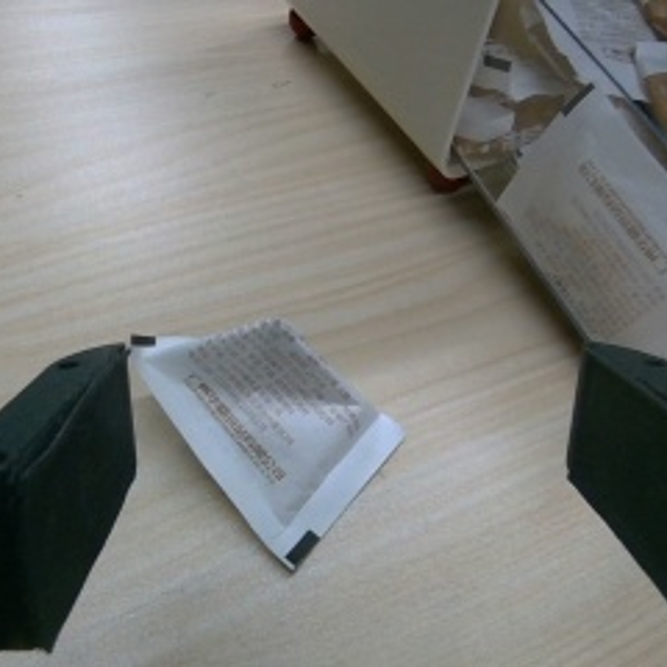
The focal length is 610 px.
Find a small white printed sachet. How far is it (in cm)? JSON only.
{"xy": [279, 418], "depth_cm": 15.6}
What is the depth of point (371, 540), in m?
0.150
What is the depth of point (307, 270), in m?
0.202
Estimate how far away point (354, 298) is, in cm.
19.7
